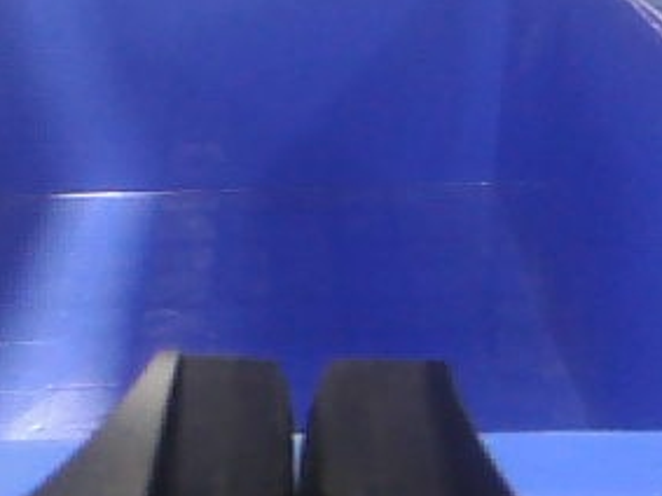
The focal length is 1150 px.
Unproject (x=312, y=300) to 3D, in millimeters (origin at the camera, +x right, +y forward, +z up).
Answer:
(-9, 542, -25)

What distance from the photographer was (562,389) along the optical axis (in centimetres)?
47.6

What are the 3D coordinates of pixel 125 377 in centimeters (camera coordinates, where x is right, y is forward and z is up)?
(-8.7, 48.9, -5.5)

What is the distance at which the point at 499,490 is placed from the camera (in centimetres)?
9.8

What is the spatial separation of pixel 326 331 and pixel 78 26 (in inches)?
8.77

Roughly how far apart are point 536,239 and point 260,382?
1.464 ft

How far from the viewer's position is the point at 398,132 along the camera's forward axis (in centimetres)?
63.6

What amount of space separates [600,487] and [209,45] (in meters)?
0.467

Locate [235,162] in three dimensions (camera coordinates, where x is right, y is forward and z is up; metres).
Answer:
(-0.054, 0.643, 0.048)

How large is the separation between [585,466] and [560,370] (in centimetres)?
30.6

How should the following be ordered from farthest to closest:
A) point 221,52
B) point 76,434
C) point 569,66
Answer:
point 221,52
point 569,66
point 76,434

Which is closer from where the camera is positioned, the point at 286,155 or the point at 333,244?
the point at 333,244

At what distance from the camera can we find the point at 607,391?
0.439 metres

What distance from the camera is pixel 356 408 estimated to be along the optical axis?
0.356 ft

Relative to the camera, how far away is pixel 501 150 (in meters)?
0.627

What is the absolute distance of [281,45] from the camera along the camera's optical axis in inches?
24.22

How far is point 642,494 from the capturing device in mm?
182

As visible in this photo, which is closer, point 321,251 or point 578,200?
point 578,200

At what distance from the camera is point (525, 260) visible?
0.561m

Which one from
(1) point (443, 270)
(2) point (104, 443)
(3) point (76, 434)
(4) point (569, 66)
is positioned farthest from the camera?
(1) point (443, 270)

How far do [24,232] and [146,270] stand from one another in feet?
0.271

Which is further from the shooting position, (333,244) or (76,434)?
(333,244)

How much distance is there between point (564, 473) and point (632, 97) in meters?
0.246
